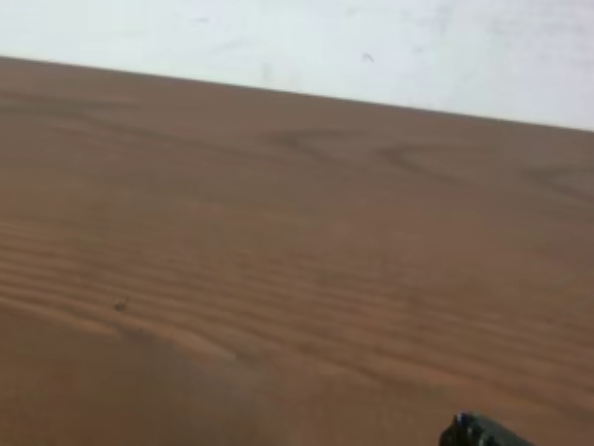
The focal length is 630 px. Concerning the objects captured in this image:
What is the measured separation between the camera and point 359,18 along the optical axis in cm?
57.5

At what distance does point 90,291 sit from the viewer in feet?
1.137

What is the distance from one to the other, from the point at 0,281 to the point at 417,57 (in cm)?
41.3

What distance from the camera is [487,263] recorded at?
43.1 cm

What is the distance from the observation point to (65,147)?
1.559ft

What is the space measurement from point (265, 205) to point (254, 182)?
0.100 feet

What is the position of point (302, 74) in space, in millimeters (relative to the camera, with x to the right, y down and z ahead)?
(3, -139, 604)

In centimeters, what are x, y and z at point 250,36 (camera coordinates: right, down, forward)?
(-4.5, -17.2, 58.7)

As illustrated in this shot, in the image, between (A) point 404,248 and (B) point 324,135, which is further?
(B) point 324,135

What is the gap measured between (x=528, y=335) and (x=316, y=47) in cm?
32.6

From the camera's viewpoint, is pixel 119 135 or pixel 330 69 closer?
pixel 119 135

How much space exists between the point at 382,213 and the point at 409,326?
11.3 cm

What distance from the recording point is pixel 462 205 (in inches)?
19.19

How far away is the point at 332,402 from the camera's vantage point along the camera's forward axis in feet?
1.030

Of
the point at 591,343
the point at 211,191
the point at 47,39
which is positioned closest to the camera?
the point at 591,343

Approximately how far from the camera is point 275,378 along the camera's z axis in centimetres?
31.9

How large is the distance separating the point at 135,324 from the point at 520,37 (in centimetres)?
42.5

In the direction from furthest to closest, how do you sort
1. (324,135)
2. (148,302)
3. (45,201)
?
1. (324,135)
2. (45,201)
3. (148,302)

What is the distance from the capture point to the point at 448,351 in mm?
358

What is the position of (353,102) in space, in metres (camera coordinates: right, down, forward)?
(0.050, -0.113, 0.613)

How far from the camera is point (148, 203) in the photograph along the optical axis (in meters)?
0.428

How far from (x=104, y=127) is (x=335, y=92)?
22.4cm

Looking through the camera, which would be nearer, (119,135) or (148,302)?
(148,302)
